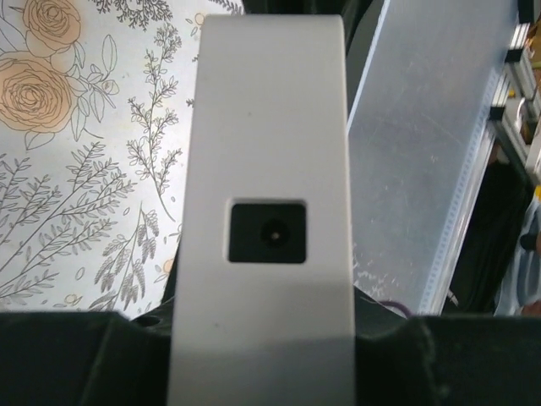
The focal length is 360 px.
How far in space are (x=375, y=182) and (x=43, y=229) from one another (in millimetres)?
346

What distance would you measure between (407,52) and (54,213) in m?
0.403

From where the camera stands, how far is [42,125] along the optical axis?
0.657ft

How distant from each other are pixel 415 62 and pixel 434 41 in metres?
0.054

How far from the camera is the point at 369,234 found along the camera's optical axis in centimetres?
45.1

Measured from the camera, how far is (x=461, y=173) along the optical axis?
61.4 cm

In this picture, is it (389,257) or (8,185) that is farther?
(389,257)

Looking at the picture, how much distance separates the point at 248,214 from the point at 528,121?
3.177ft

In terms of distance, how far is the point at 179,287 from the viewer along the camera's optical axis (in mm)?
47

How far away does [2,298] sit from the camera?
203 millimetres

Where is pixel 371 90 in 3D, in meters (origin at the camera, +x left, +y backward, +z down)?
(-0.111, -0.395, -0.123)

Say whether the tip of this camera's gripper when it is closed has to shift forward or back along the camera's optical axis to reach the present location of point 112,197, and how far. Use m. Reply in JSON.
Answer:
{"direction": "forward", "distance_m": 0.084}

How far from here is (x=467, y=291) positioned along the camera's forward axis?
93.7 centimetres

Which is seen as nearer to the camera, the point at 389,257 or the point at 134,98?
the point at 134,98

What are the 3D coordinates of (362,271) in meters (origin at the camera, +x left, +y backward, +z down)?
(-0.116, -0.454, 0.086)

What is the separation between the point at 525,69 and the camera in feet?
2.199

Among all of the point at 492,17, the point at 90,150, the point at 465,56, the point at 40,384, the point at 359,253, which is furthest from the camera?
the point at 492,17

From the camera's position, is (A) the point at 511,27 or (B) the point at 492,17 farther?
(A) the point at 511,27

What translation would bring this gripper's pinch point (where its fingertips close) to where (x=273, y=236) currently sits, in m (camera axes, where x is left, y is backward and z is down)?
(0.002, 0.101, -0.016)

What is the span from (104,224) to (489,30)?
0.645m

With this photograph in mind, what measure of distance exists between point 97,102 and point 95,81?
12 millimetres

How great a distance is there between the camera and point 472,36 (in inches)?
21.11

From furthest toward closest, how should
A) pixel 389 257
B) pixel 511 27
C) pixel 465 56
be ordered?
pixel 511 27
pixel 465 56
pixel 389 257

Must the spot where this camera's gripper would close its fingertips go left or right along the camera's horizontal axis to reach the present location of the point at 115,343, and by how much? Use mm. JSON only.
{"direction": "left", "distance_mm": 17}

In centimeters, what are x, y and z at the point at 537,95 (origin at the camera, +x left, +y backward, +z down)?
(-56.5, -74.8, -22.8)

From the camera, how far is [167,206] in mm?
260

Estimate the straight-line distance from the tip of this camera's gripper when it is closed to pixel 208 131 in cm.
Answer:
10.1
